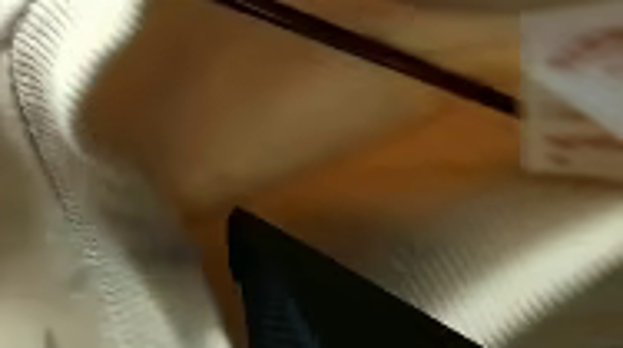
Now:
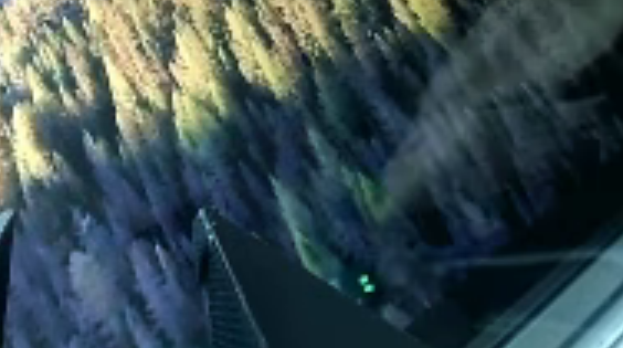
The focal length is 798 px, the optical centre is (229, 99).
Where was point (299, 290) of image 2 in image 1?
on the gripper
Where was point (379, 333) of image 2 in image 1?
on the gripper
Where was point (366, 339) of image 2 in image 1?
on the gripper
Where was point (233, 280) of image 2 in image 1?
on the gripper
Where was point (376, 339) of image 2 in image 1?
on the gripper
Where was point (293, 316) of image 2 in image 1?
on the gripper
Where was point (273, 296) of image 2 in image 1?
on the gripper
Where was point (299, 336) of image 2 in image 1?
on the gripper
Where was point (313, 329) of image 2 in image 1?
on the gripper
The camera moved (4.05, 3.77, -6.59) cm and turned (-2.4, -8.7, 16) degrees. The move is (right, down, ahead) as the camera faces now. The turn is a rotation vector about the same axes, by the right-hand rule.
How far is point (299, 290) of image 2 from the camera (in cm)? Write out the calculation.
In image 1: it moves with the camera, so can't triangulate
Estimated depth ≈ 12.2 cm
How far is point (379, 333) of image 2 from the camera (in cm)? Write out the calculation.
In image 1: it moves with the camera, so can't triangulate
Estimated depth ≈ 10.8 cm
